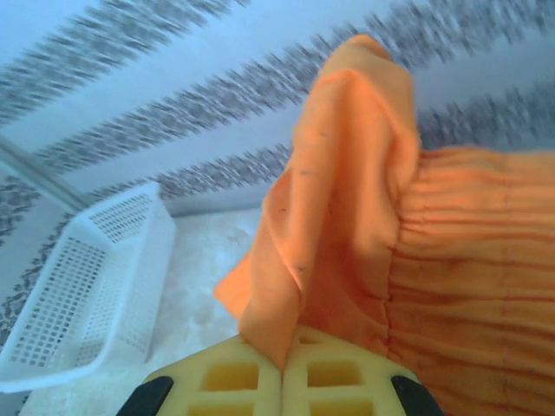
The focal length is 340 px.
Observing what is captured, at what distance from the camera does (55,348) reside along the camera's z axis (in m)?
0.605

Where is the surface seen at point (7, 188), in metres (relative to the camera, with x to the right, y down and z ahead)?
(-0.547, -0.047, 0.682)

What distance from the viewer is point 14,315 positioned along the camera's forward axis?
66.8 cm

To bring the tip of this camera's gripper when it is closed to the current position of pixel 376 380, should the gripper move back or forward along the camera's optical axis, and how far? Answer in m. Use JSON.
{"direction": "back", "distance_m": 0.031}

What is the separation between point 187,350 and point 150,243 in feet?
0.615

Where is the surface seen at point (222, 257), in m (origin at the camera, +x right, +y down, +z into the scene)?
(-0.096, 0.080, 0.592)

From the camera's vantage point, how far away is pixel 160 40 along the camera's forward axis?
416 mm

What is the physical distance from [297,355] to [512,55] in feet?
1.318

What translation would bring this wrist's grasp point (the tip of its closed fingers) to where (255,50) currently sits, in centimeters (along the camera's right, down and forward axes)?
(-2.7, -22.5, 30.7)

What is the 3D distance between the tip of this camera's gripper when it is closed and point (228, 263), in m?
0.493

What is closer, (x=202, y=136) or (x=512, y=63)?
(x=512, y=63)

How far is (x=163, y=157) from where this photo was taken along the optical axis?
0.606 meters

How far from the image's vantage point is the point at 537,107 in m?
0.377

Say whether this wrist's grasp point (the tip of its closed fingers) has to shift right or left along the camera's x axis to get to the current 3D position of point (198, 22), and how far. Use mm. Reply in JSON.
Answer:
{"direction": "left", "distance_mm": 92}

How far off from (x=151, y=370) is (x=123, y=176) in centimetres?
37.5

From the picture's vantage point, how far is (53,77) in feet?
1.659

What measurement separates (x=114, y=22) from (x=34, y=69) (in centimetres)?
18.8

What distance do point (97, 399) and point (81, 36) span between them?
0.535 metres

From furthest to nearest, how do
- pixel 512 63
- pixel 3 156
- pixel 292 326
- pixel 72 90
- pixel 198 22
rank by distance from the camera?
pixel 3 156, pixel 72 90, pixel 198 22, pixel 512 63, pixel 292 326

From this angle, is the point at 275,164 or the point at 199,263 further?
the point at 199,263

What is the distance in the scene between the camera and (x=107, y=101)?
0.523m

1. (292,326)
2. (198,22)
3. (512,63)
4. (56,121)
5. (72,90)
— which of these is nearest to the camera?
(292,326)

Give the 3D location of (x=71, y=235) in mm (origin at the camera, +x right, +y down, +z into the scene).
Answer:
(-434, 50, 713)

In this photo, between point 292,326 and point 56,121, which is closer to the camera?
point 292,326

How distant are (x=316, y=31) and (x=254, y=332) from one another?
367 millimetres

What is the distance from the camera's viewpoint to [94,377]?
1.865 feet

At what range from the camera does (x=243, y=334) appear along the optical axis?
0.079 metres
